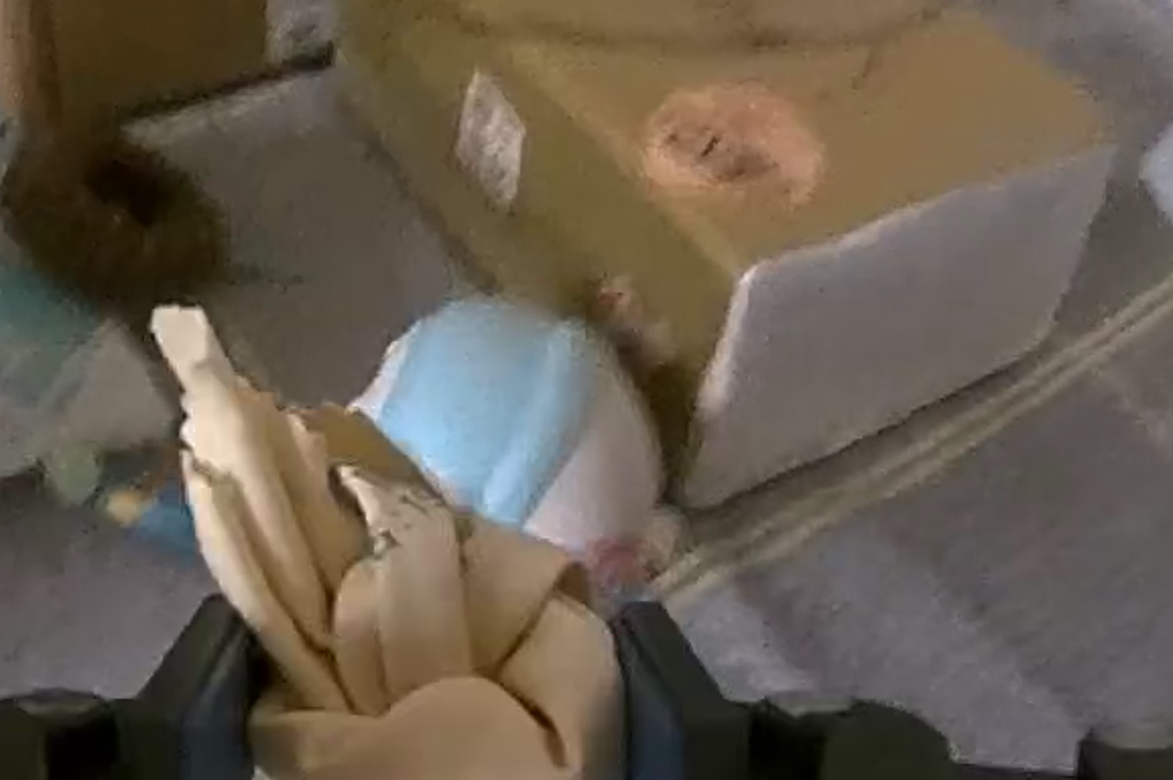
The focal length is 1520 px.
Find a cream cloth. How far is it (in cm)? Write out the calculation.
Position in the image: (450, 693)
Edges: (266, 645), (570, 564)
Size in pixels = √((570 − 266)² + (645 − 564)²) = 315 px
Actual size ≈ 3.0 cm
Distance = focal length × actual size ÷ size in pixels = 1520 × 3.0 ÷ 315 = 14.5 cm
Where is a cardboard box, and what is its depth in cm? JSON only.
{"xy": [663, 80], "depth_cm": 25.3}
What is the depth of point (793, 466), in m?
0.269
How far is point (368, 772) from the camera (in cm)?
12.9
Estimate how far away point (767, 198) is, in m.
0.234
